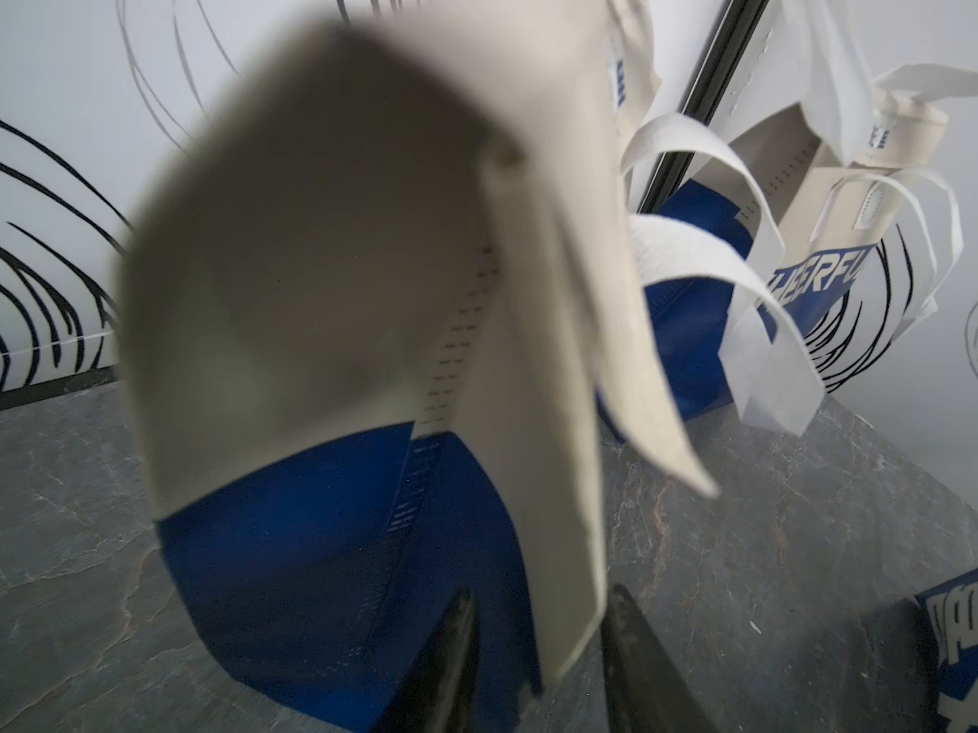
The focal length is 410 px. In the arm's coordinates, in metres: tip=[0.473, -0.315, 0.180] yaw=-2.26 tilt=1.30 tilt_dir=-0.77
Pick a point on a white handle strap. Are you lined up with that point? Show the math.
White handle strap: pixel (935, 80)
Going straight down, the gripper lands at: (440, 728)
Offset right in the image ≈ 0.198 m
Offset up in the image ≈ 0.237 m
Image right, in the arm's axes = (cos(yaw), sin(yaw)) = (cos(-2.26), sin(-2.26)) = (-0.636, -0.772)
Image up, in the arm's axes = (-sin(yaw), cos(yaw)) = (0.772, -0.636)
Move = offset right · image right + offset up · image up = 0.198 · (-0.636, -0.772) + 0.237 · (0.772, -0.636) = (0.057, -0.304) m
New position = tip + move = (0.473, -0.315) + (0.057, -0.304) = (0.530, -0.619) m
Length of the move = √(0.057² + (-0.304)²) = 0.309 m
Lined up (within 0.02 m)? 0.309 ≥ 0.02, so no
